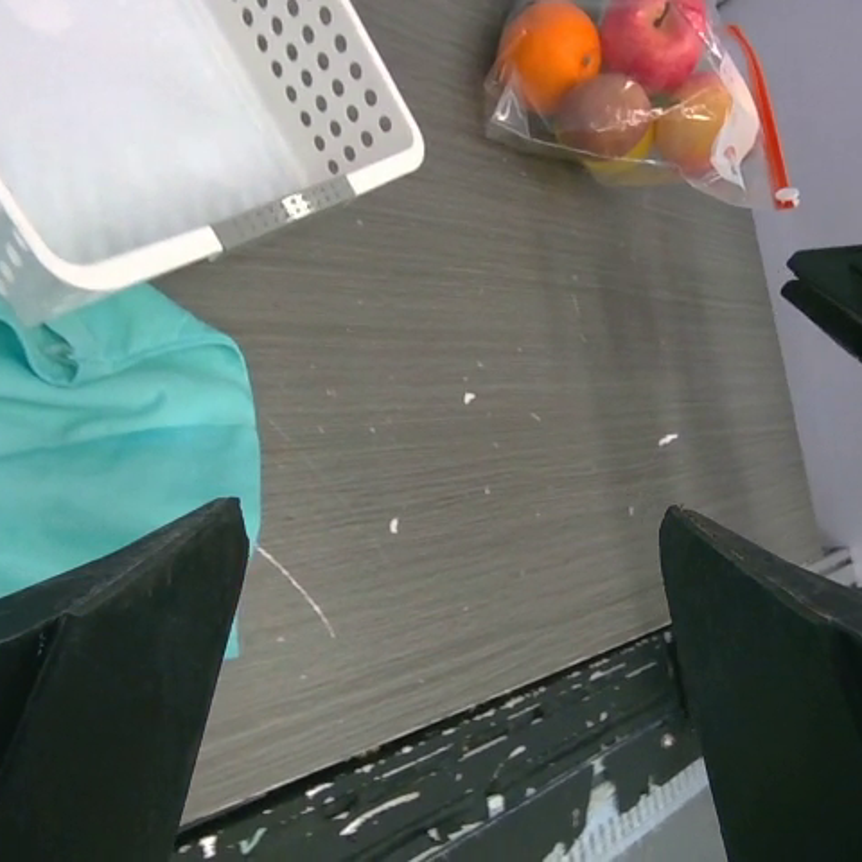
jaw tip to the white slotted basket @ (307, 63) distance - 32.2 centimeters
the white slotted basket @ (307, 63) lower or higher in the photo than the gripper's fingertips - higher
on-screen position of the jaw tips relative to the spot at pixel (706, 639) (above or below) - above
